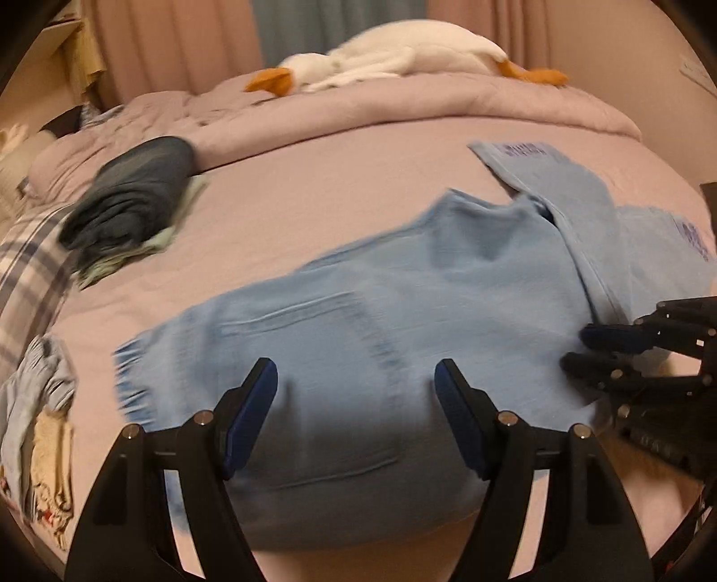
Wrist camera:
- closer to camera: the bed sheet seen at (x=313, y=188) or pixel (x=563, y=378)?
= pixel (x=563, y=378)
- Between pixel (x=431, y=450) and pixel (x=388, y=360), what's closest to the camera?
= pixel (x=431, y=450)
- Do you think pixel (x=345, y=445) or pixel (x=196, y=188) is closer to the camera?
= pixel (x=345, y=445)
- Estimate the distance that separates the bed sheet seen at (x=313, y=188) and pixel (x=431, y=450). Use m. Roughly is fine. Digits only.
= 0.28
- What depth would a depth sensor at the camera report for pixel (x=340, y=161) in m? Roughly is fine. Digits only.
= 0.34
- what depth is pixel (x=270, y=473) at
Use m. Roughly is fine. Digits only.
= 0.11
